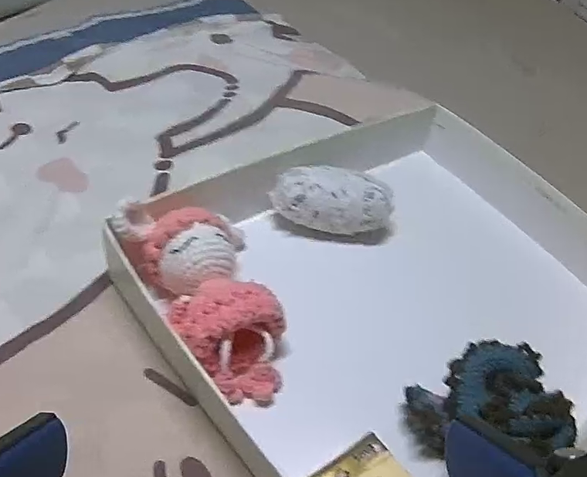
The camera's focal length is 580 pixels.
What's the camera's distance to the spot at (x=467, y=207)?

18.7 in.

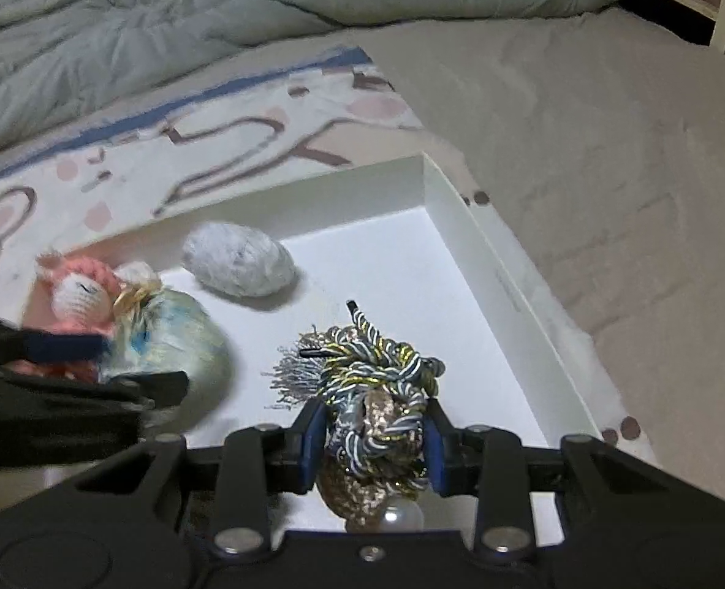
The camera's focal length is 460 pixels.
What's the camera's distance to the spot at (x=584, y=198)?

14.8 in.

